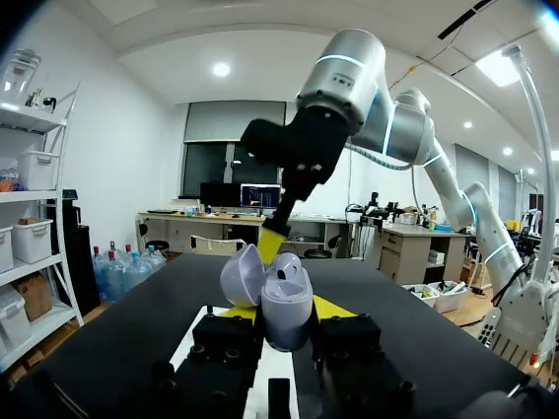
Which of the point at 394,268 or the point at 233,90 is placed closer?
the point at 394,268

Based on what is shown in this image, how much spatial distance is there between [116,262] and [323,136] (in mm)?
1874

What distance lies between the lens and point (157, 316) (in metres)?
0.29

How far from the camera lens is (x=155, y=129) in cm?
243.1

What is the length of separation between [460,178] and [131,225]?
539.0 centimetres

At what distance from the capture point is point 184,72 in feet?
6.37

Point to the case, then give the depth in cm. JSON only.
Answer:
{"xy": [286, 305], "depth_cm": 8.7}

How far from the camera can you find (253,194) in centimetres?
271.4

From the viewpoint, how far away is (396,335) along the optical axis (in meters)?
0.26

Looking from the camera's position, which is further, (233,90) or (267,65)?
(233,90)

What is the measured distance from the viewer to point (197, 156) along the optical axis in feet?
9.76

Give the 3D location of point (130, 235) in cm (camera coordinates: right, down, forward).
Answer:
(-183.7, 29.1, 206.7)

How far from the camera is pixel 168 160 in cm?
284.8

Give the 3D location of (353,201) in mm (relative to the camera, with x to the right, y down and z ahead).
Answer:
(1062, -120, 2861)

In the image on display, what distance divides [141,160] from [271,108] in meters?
2.00

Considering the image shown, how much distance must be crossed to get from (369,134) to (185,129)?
327.3cm

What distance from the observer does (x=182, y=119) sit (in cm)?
285.6
